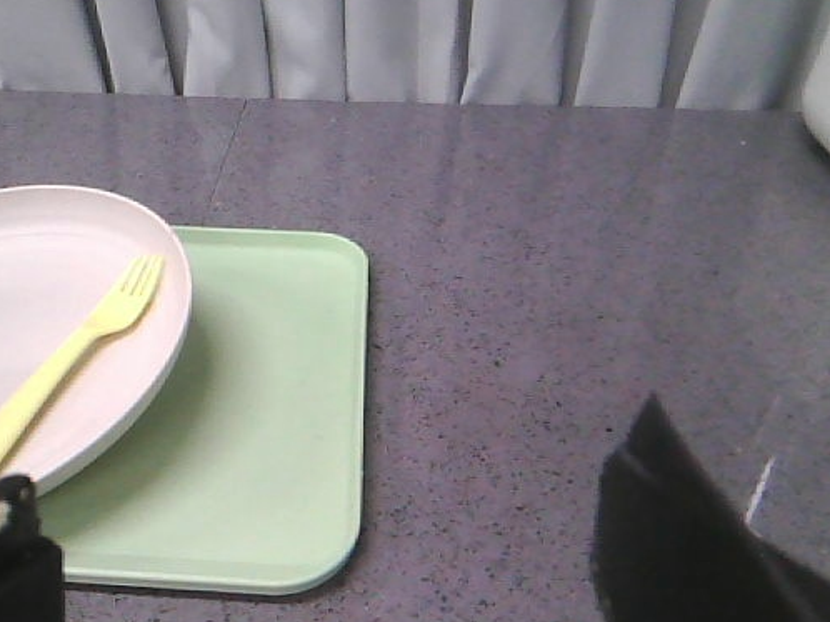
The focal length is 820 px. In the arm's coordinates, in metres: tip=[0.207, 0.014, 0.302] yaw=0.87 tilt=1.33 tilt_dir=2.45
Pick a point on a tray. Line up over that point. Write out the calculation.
Tray: pixel (230, 492)
Going straight down, the gripper lands: below the image
Error right in the image ≈ -0.045 m
Error up in the image ≈ 0.179 m
Image right, in the arm's axes = (cos(yaw), sin(yaw)) = (cos(0.87), sin(0.87)) = (0.645, 0.764)
Image up, in the arm's axes = (-sin(yaw), cos(yaw)) = (-0.764, 0.645)
Move = error right · image right + error up · image up = -0.045 · (0.645, 0.764) + 0.179 · (-0.764, 0.645) = (-0.166, 0.081) m
Goal = tip + move = (0.207, 0.014) + (-0.166, 0.081) = (0.041, 0.095) m
Length of the move = √((-0.166)² + 0.081²) = 0.185 m
Already lined up (within 0.02 m)? 0.185 ≥ 0.02, so no
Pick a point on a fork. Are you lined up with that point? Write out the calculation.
Fork: pixel (127, 300)
Going straight down, the gripper lands: below the image
Error right in the image ≈ -0.112 m
Error up in the image ≈ 0.310 m
Image right, in the arm's axes = (cos(yaw), sin(yaw)) = (cos(0.87), sin(0.87)) = (0.645, 0.764)
Image up, in the arm's axes = (-sin(yaw), cos(yaw)) = (-0.764, 0.645)
Move = error right · image right + error up · image up = -0.112 · (0.645, 0.764) + 0.310 · (-0.764, 0.645) = (-0.309, 0.114) m
Goal = tip + move = (0.207, 0.014) + (-0.309, 0.114) = (-0.102, 0.128) m
Length of the move = √((-0.309)² + 0.114²) = 0.329 m
Lined up (within 0.02 m)? 0.329 ≥ 0.02, so no
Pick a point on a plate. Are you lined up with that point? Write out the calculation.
Plate: pixel (37, 250)
Going straight down, the gripper lands: below the image
Error right in the image ≈ -0.177 m
Error up in the image ≈ 0.362 m
Image right, in the arm's axes = (cos(yaw), sin(yaw)) = (cos(0.87), sin(0.87)) = (0.645, 0.764)
Image up, in the arm's axes = (-sin(yaw), cos(yaw)) = (-0.764, 0.645)
Move = error right · image right + error up · image up = -0.177 · (0.645, 0.764) + 0.362 · (-0.764, 0.645) = (-0.391, 0.098) m
Goal = tip + move = (0.207, 0.014) + (-0.391, 0.098) = (-0.184, 0.112) m
Length of the move = √((-0.391)² + 0.098²) = 0.403 m
Lined up (within 0.02 m)? 0.403 ≥ 0.02, so no
